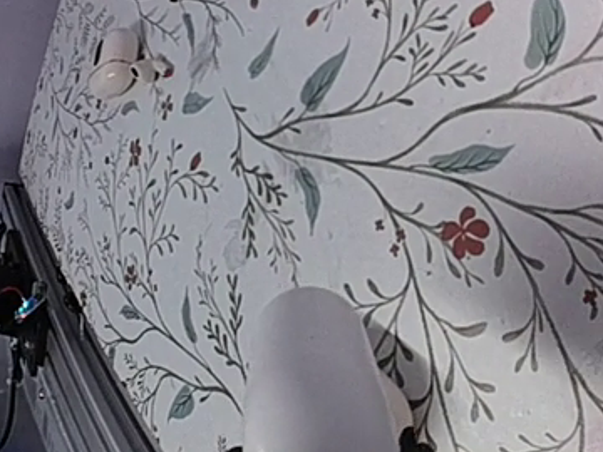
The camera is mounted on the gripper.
What's the straight distance from the spot at x=253, y=429 over to the spot at x=463, y=308?
(a) 57 millimeters
(b) 92 millimeters
b
Next, the distance between the spot at x=268, y=59 and the spot at x=34, y=263.
(a) 184 millimeters
(b) 396 millimeters
(c) 85 millimeters
(d) 854 millimeters
b
What's the distance to the spot at x=520, y=260 from the camera position?
(a) 820 millimeters
(b) 259 millimeters
(c) 461 millimeters
(d) 146 millimeters
d
How far does the camera sit from the spot at x=268, y=59?
(a) 606 millimeters
(b) 383 millimeters
(c) 153 millimeters
(d) 243 millimeters
d
Does the camera see the spot at x=463, y=308 from a shorter distance than the spot at x=17, y=107?
(a) No
(b) Yes
b
Looking at this photo, what's the depth of the spot at x=253, y=429?
(a) 39 millimeters
(b) 123 millimeters
(c) 57 millimeters
(d) 84 millimeters
d
